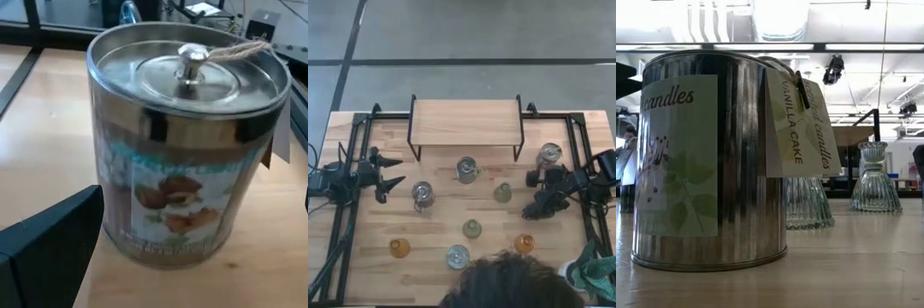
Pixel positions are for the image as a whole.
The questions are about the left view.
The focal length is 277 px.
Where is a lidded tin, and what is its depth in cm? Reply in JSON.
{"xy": [188, 140], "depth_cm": 8.5}
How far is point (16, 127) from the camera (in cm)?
19.3
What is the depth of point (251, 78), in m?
0.106
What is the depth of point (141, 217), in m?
0.111
